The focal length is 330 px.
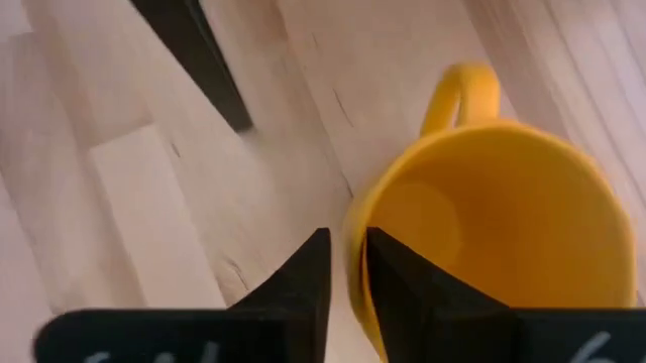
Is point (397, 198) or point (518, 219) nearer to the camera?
point (518, 219)

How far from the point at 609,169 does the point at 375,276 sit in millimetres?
201

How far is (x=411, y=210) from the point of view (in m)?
0.173

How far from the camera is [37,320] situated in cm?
18.0

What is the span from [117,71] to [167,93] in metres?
0.033

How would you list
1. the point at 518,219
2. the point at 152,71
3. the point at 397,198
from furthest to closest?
the point at 152,71 → the point at 397,198 → the point at 518,219

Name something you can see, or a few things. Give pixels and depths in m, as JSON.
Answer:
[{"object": "orange mug", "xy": [504, 222], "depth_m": 0.146}]

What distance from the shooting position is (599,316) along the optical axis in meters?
0.034

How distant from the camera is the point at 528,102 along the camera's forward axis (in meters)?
0.202

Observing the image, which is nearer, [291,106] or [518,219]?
[518,219]

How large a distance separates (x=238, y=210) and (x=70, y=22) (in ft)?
0.499

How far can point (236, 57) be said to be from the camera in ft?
0.646

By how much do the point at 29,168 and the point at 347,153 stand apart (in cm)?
18.4

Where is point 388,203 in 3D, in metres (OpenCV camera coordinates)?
(0.036, 0.011, 0.172)

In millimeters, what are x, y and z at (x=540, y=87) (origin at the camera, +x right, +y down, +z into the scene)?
(139, -60, 203)

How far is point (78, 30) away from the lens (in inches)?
7.63

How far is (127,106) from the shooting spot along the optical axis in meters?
0.192

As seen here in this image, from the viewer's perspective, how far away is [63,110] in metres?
0.190
